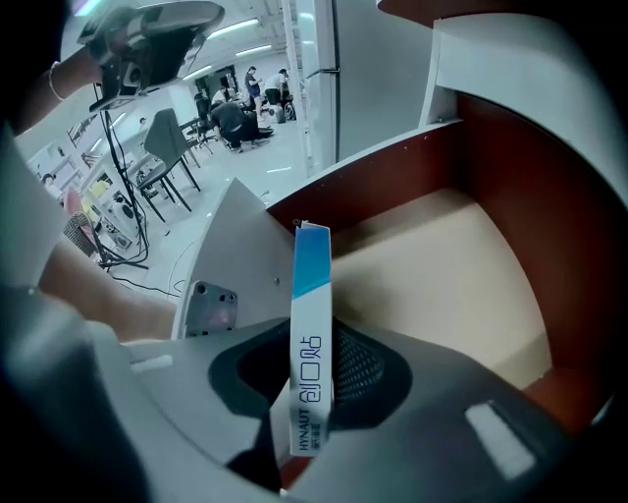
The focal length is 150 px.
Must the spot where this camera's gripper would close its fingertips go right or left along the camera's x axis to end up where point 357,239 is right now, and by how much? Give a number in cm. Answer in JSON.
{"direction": "right", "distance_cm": 6.6}

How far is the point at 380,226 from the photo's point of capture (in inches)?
7.37

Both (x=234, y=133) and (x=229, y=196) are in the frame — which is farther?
(x=234, y=133)

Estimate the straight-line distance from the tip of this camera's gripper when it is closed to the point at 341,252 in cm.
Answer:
11.6

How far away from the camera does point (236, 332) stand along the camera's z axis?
0.223 feet

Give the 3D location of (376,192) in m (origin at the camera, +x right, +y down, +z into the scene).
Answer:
(0.074, -0.063, 0.164)

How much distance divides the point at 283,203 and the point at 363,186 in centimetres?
9.7

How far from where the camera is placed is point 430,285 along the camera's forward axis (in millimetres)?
128

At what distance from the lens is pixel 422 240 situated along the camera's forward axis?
0.493 ft

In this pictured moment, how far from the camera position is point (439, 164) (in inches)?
5.13

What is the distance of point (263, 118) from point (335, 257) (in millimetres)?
4646

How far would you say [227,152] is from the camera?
1895 mm

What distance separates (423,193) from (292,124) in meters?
3.381

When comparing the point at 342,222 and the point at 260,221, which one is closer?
the point at 260,221

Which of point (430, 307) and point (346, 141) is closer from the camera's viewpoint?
point (430, 307)

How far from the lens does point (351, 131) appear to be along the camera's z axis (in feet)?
1.378

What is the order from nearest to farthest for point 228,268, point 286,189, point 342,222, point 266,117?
point 228,268 → point 342,222 → point 286,189 → point 266,117

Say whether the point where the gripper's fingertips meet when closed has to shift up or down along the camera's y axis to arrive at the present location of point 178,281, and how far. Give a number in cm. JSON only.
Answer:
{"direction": "down", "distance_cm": 18.0}

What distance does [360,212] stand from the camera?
0.624 ft

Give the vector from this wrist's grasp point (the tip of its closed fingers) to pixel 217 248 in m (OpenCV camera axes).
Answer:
(-0.073, -0.051, 0.003)

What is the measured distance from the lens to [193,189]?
136.1cm

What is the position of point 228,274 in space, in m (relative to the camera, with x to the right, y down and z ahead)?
(-0.071, 0.024, 0.110)

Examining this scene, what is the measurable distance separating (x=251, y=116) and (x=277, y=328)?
2424 millimetres

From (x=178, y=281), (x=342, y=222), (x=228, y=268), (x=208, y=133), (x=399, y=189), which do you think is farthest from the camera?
(x=208, y=133)

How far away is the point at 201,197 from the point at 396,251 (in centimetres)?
167.6

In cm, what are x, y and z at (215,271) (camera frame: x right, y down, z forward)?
(-7.7, 2.1, 10.1)
